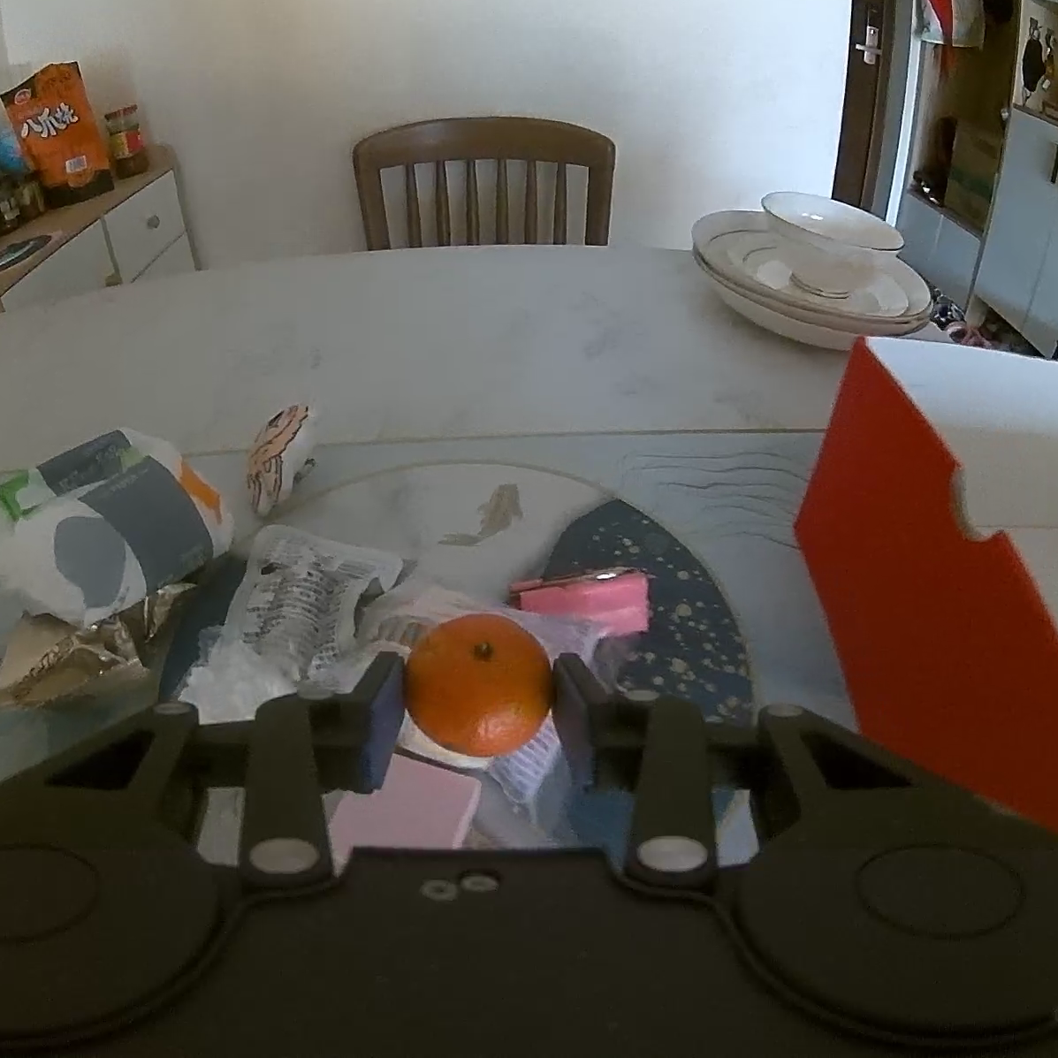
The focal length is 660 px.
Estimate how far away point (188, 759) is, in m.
0.076
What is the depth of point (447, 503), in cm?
30.5
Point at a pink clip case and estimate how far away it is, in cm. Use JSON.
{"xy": [589, 595], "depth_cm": 23.4}
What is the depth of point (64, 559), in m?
0.187
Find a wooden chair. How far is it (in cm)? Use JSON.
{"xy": [485, 140], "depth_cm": 90.8}
